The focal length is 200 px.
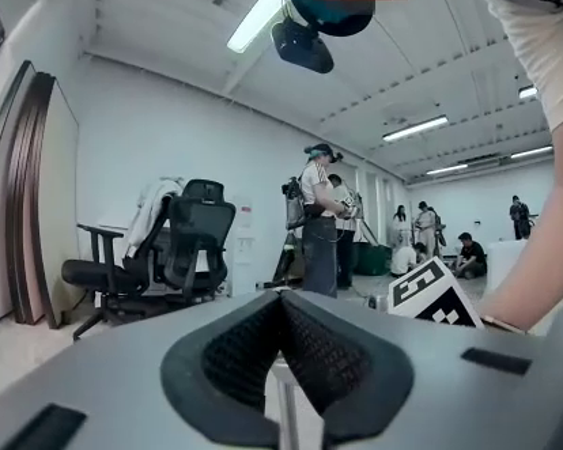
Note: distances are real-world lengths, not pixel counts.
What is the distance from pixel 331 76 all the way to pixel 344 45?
24.06 inches

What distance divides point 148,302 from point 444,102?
5422mm

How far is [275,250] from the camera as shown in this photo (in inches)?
131.19

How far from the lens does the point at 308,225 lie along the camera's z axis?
5.507ft

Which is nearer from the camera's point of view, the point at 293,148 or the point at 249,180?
the point at 249,180

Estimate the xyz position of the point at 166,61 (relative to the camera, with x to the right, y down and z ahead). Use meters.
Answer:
(-1.629, -2.219, 2.084)

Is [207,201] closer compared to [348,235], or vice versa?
[207,201]

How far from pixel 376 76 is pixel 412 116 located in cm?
153.6

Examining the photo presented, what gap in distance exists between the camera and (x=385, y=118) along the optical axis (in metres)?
3.60

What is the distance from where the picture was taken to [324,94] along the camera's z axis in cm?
300.7

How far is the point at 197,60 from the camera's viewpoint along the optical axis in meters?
2.17

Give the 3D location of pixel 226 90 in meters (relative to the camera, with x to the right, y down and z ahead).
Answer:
(-0.842, -2.006, 2.617)

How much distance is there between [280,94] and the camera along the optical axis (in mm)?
3018

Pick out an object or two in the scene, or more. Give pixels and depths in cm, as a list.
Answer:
- office chair (180, 242): 149.4 cm

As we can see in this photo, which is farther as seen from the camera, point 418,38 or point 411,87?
point 411,87

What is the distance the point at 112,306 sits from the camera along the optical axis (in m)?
1.26

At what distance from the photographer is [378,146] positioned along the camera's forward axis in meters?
4.83

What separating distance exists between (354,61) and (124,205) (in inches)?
139.59
